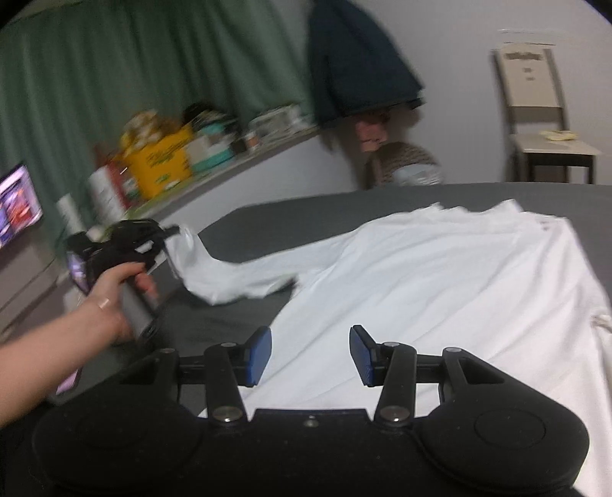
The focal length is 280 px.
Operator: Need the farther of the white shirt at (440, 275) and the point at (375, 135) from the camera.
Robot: The point at (375, 135)
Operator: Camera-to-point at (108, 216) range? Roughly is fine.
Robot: 67 cm
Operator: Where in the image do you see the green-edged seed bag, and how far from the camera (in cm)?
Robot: No green-edged seed bag visible
